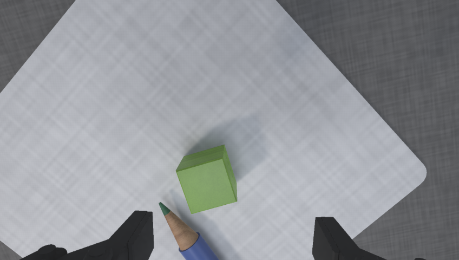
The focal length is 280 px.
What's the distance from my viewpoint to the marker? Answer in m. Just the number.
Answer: 0.195
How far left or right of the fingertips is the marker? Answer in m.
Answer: left: 0.033
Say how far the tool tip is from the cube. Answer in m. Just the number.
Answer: 0.061
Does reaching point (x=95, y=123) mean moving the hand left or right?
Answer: left
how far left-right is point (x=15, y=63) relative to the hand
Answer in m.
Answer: left: 0.149
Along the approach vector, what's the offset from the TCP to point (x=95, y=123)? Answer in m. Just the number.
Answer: 0.087
